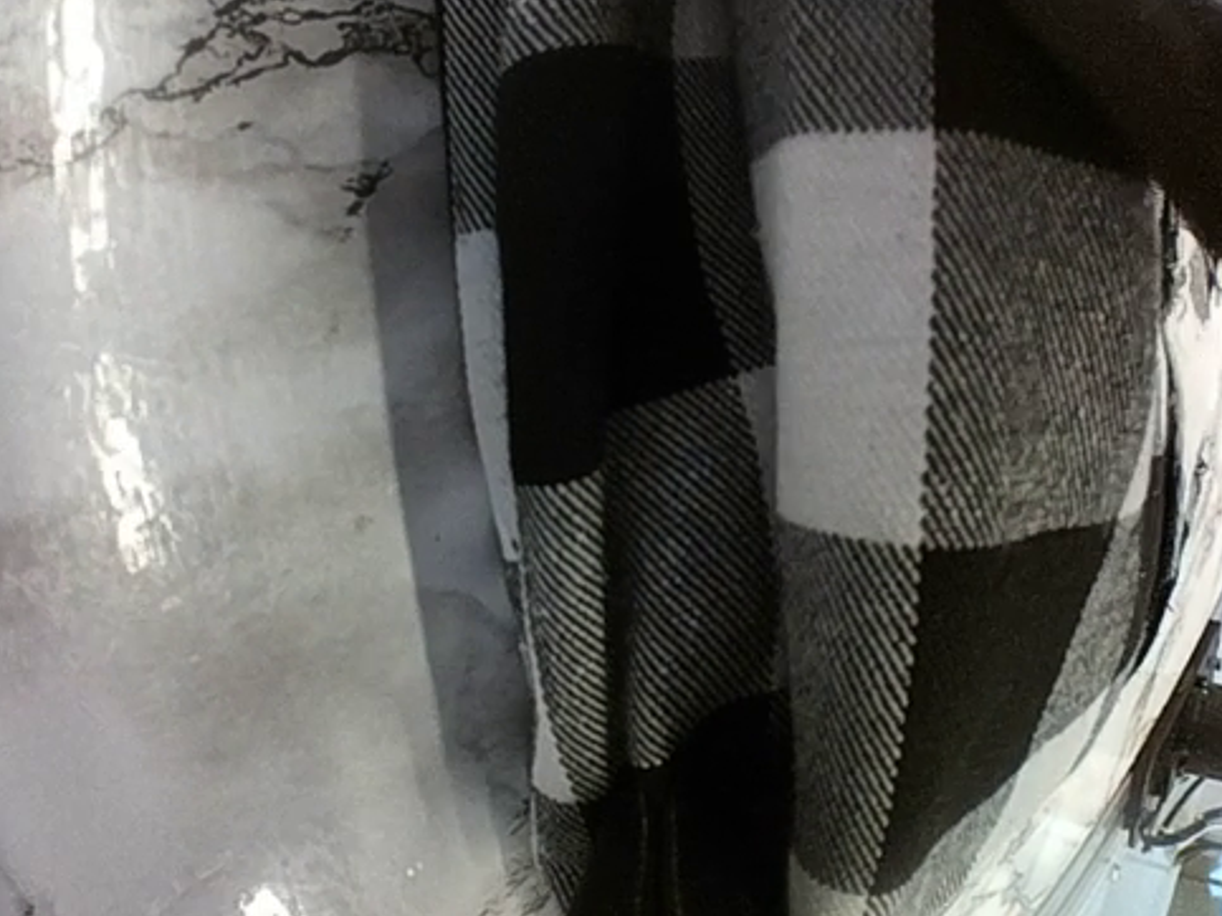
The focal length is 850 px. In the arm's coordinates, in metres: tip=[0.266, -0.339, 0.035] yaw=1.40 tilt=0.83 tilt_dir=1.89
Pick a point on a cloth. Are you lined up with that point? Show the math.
Cloth: pixel (808, 269)
Spot straight below the gripper: (661, 830)
Gap right in the picture ≈ -0.010 m, ignoring height (the point only appears right of the landing spot because of the viewpoint)
Gap up in the picture ≈ 0.064 m
Picture right, in the arm's axes = (cos(yaw), sin(yaw)) = (cos(1.40), sin(1.40)) = (0.170, 0.985)
Picture up, in the arm's axes = (-sin(yaw), cos(yaw)) = (-0.985, 0.170)
Move = gap right × picture right + gap up × picture up = -0.010 × (0.170, 0.985) + 0.064 × (-0.985, 0.170) = (-0.065, 0.001) m
New position = tip + move = (0.266, -0.339) + (-0.065, 0.001) = (0.201, -0.338) m
Length of the move = √((-0.065)² + 0.001²) = 0.065 m
Lined up (within 0.02 m)? 0.065 ≥ 0.02, so no
